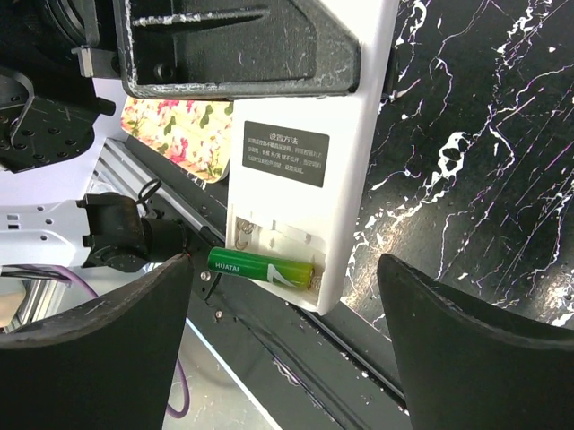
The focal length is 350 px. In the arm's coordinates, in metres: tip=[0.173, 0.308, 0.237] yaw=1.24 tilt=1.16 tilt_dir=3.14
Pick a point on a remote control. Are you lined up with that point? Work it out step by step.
Remote control: at (305, 161)
Where the gripper would land if lowered straight down: (286, 264)
Offset right in the picture: about 0.029 m
Offset up in the picture: about 0.031 m
Picture right, in the arm's axes = (cos(yaw), sin(yaw)) = (cos(1.24), sin(1.24)) = (0.325, 0.946)
Picture up, in the arm's axes = (-sin(yaw), cos(yaw)) = (-0.946, 0.325)
Move = offset right * picture right + offset up * picture up = 0.029 * (0.325, 0.946) + 0.031 * (-0.946, 0.325) = (-0.020, 0.038) m
New position = tip + move = (0.173, 0.308) + (-0.020, 0.038) = (0.153, 0.346) m
Distance to move = sqrt((-0.020)^2 + 0.038^2) = 0.043 m
Lined up (within 0.02 m)? 0.043 >= 0.02, so no
